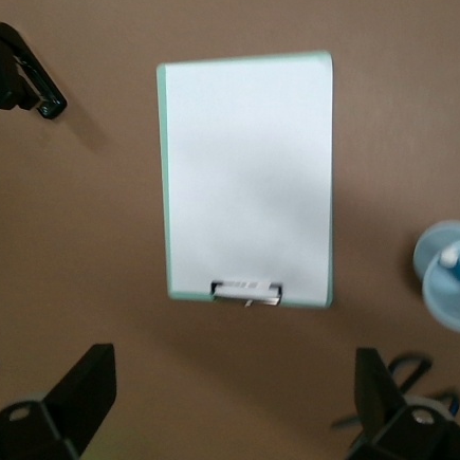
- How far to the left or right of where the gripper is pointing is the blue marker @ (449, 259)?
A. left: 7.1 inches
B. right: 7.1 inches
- B. right: 7.1 inches
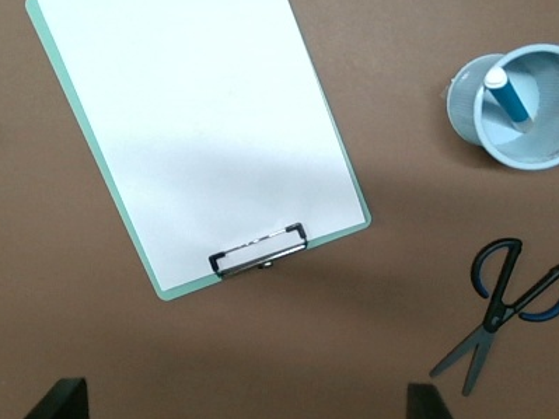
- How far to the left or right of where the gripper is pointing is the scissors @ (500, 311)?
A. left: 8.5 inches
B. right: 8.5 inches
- B. right: 8.5 inches
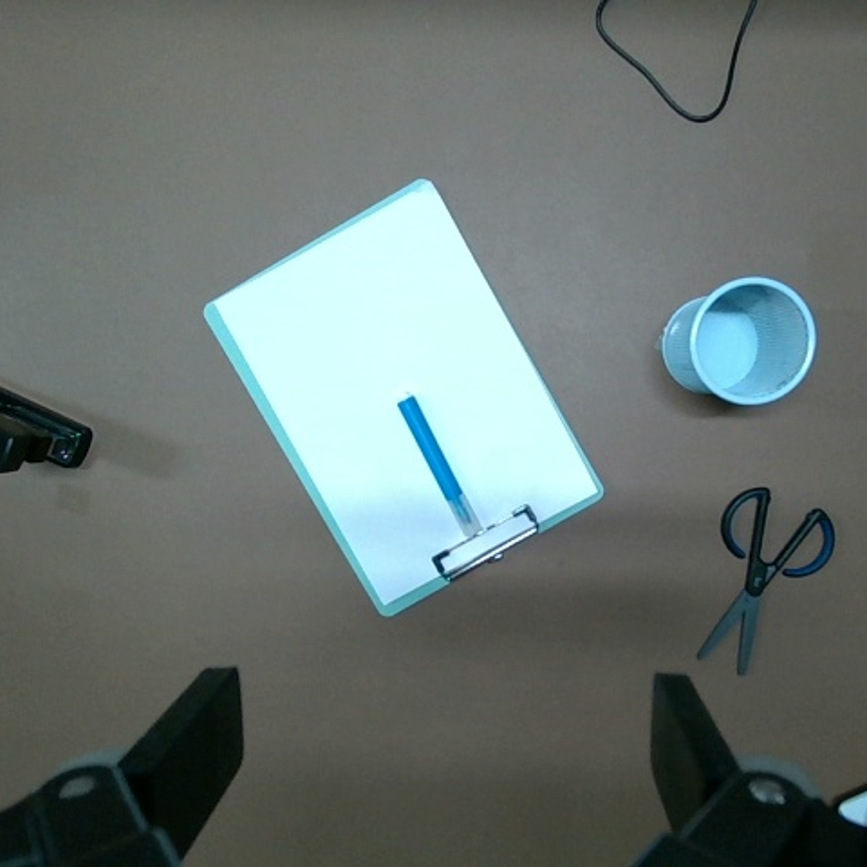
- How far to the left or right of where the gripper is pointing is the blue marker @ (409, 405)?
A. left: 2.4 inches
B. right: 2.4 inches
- A. left: 2.4 inches
